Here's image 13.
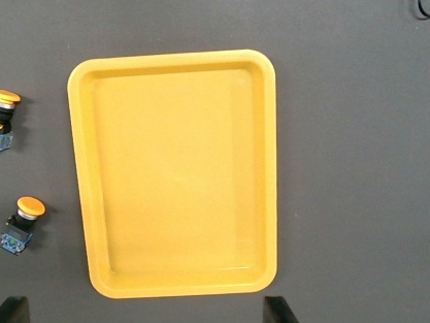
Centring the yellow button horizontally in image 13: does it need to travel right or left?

right

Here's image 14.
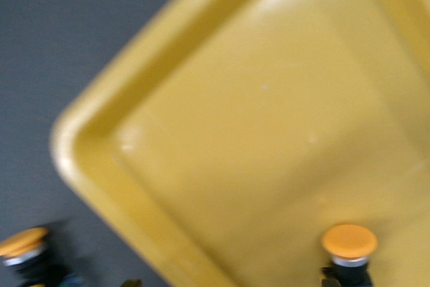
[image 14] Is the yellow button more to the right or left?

right

